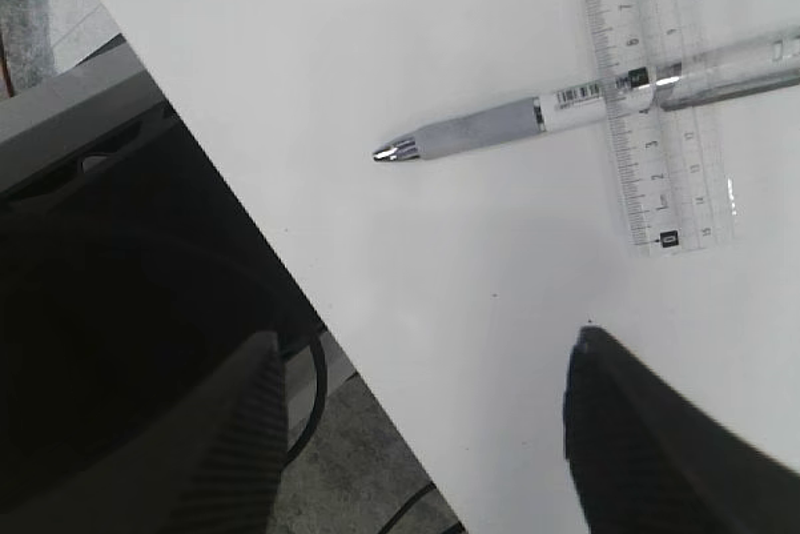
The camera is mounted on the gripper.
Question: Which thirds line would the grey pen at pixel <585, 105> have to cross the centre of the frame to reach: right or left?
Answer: left

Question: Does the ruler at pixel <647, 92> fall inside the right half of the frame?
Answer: yes

